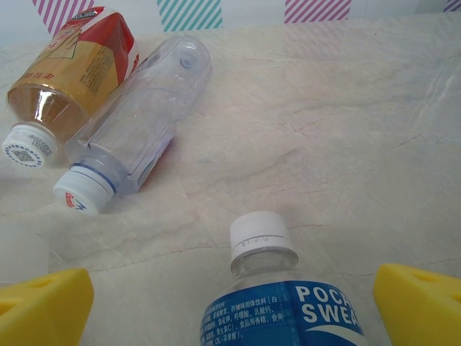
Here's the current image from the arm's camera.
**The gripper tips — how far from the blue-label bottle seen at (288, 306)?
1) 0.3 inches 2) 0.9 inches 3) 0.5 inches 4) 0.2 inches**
2

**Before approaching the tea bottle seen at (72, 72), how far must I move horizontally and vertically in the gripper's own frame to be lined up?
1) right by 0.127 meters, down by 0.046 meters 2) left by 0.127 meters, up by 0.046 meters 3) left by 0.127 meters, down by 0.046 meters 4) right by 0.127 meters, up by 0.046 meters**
2

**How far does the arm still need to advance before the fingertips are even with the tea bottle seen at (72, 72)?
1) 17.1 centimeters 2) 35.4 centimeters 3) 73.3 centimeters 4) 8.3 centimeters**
1

